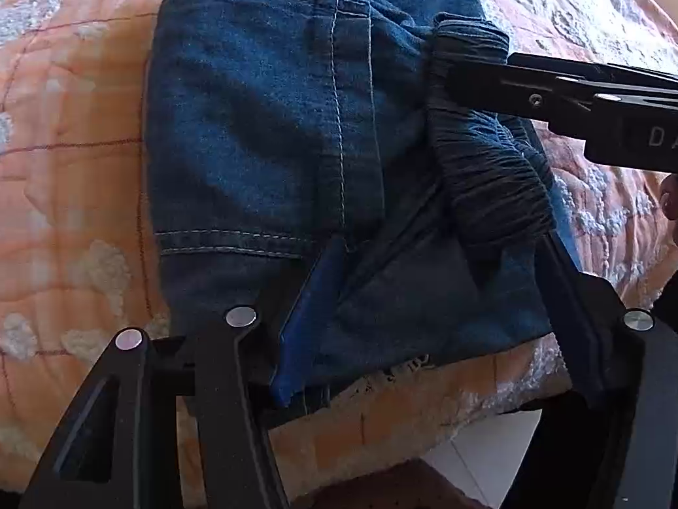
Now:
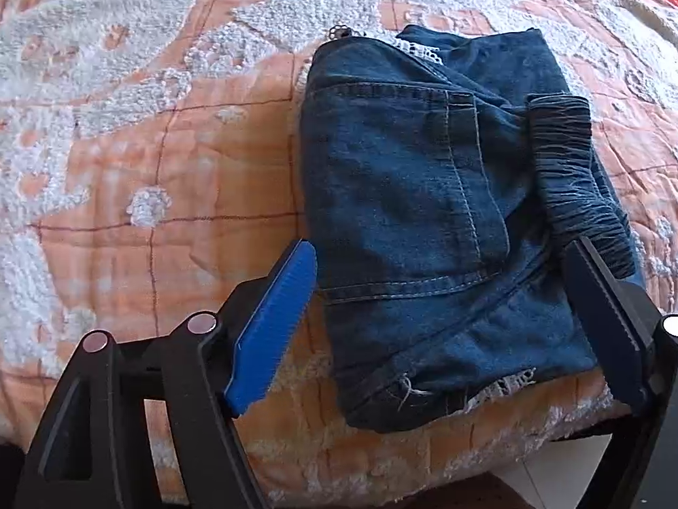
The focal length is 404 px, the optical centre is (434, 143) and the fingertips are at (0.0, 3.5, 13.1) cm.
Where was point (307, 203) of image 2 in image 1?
[147, 123]
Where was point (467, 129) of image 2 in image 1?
[357, 42]
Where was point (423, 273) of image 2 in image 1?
[281, 226]
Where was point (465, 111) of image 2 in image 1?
[357, 21]
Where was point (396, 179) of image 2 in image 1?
[257, 96]
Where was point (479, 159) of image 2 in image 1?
[368, 80]
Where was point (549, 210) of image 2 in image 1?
[440, 148]
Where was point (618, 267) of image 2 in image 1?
[532, 220]
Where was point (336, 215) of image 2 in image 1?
[174, 135]
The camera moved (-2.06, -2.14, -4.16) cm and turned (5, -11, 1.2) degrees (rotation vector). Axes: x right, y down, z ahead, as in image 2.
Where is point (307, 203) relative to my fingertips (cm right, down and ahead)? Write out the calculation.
Match in image 1: (147, 123)
Lens distortion: too large to triangulate
Depth by eye ~ 16.7 cm
Right of the camera ~ -5.5 cm
Down from the camera ~ 2.6 cm
From the fingertips = (right, down, depth) - fingertips = (-5.5, 2.6, 16.7) - (0.0, 3.5, 13.1) = (-5.5, -0.9, 3.6) cm
Is that point where the fingertips would close? no
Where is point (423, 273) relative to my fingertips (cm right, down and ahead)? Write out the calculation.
Match in image 1: (281, 226)
Lens distortion: too large to triangulate
Depth by eye ~ 14.7 cm
Right of the camera ~ -0.4 cm
Down from the camera ~ 4.9 cm
From the fingertips = (right, down, depth) - fingertips = (-0.4, 4.9, 14.7) - (0.0, 3.5, 13.1) = (-0.4, 1.4, 1.6) cm
Is that point where the fingertips would close? no
